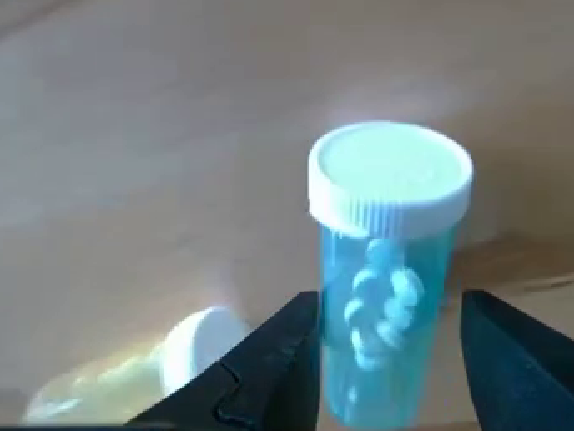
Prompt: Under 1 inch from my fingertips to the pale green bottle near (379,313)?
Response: yes

